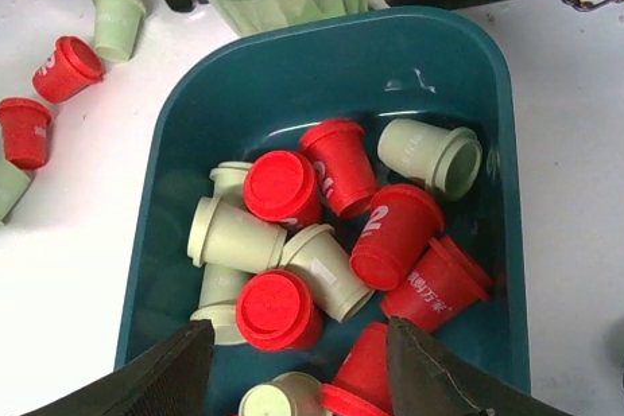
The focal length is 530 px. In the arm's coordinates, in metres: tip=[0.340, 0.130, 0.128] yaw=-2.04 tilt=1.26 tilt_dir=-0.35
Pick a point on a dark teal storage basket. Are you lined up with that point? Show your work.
Dark teal storage basket: at (425, 65)
Where the gripper would land, going straight down: (357, 381)
Error right in the picture ~ 0.042 m
Error up in the picture ~ 0.147 m
Picture right, in the arm's axes = (cos(yaw), sin(yaw)) = (cos(-2.04), sin(-2.04)) = (-0.452, -0.892)
Picture up, in the arm's axes = (-sin(yaw), cos(yaw)) = (0.892, -0.452)
Move = error right * picture right + error up * picture up = 0.042 * (-0.452, -0.892) + 0.147 * (0.892, -0.452) = (0.112, -0.104) m
Target = tip + move = (0.340, 0.130) + (0.112, -0.104) = (0.452, 0.026) m
Length of the move = sqrt(0.112**2 + (-0.104)**2) = 0.153 m
Lined up (within 0.02 m)? 0.153 >= 0.02, so no
